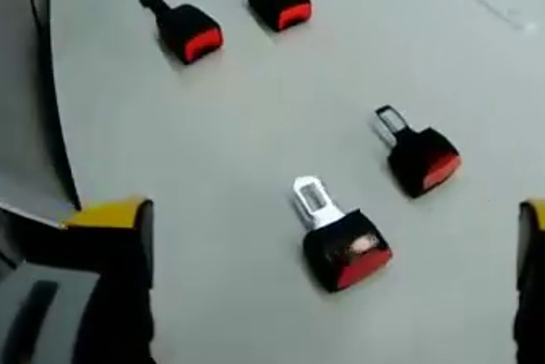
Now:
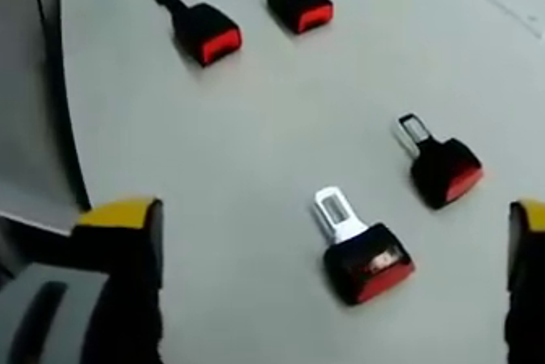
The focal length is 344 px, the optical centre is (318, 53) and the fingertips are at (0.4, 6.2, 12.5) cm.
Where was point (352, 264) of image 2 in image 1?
[330, 251]
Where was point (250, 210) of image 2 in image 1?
[233, 201]
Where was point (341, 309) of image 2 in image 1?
[322, 296]
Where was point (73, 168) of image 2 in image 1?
[64, 165]
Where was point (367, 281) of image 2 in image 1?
[345, 268]
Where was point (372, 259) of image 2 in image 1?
[349, 245]
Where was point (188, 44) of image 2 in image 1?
[172, 43]
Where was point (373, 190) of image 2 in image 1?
[351, 179]
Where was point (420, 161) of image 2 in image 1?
[397, 151]
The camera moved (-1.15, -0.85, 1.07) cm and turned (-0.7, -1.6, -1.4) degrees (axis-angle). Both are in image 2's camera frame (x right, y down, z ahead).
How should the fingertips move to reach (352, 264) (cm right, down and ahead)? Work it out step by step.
In image 1: (330, 251)
Lens distortion: too large to triangulate
Depth ≈ 18.7 cm
Right of the camera ≈ 2.2 cm
Down from the camera ≈ 13.3 cm
Offset = (right, down, depth) - fingertips = (2.2, 13.3, 18.7) - (0.4, 6.2, 12.5) = (1.8, 7.1, 6.2) cm
Between the fingers? no
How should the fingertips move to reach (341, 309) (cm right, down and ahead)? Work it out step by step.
In image 1: (322, 296)
Lens distortion: too large to triangulate
Depth ≈ 18.6 cm
Right of the camera ≈ 1.6 cm
Down from the camera ≈ 17.4 cm
Offset = (right, down, depth) - fingertips = (1.6, 17.4, 18.6) - (0.4, 6.2, 12.5) = (1.2, 11.2, 6.1) cm
Between the fingers? no
